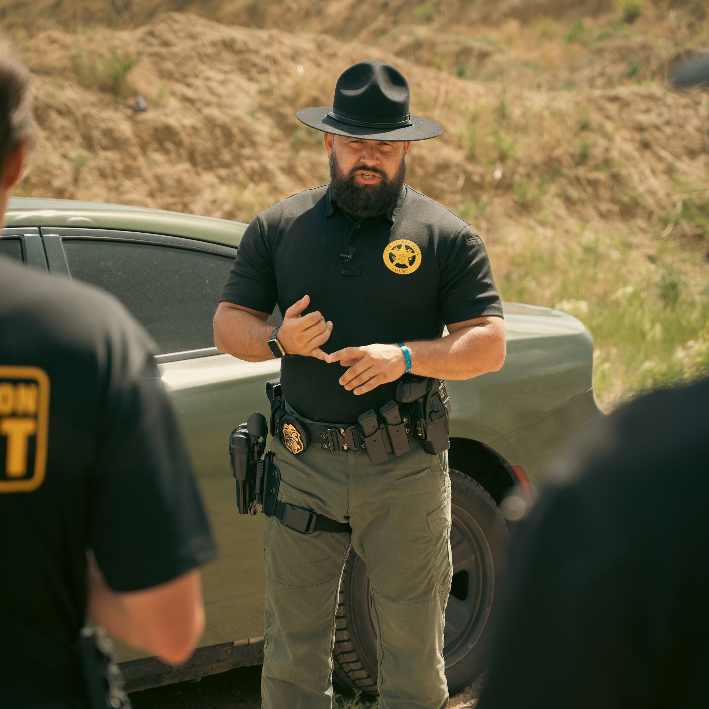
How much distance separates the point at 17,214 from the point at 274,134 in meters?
8.72

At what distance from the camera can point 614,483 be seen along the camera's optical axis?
2.07 feet

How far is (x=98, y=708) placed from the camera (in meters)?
1.02

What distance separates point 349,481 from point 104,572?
1.32 meters

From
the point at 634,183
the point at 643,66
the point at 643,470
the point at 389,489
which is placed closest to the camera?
the point at 643,470

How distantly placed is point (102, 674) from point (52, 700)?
0.23 feet

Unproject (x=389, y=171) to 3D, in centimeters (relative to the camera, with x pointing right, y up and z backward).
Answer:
(11, 56, -240)

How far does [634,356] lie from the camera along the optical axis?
6.96m

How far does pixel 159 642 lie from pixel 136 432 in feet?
0.96

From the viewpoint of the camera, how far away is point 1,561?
3.17 ft

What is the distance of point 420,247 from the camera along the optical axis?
7.57 feet

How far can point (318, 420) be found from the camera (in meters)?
2.32

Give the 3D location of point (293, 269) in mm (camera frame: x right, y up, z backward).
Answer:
(-183, 253, -2346)

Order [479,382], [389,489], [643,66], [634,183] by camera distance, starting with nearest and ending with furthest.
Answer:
[389,489]
[479,382]
[634,183]
[643,66]

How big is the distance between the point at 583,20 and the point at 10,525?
1955cm

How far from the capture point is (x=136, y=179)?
9.47 metres

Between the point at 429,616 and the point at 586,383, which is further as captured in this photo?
the point at 586,383

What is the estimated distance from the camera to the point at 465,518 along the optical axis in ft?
9.48

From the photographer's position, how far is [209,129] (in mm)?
10297

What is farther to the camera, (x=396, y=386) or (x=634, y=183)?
(x=634, y=183)

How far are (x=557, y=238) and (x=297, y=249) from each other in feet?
30.0

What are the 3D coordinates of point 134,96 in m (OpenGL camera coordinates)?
(-2.84, 3.33, -10.13)

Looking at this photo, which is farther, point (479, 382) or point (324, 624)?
point (479, 382)
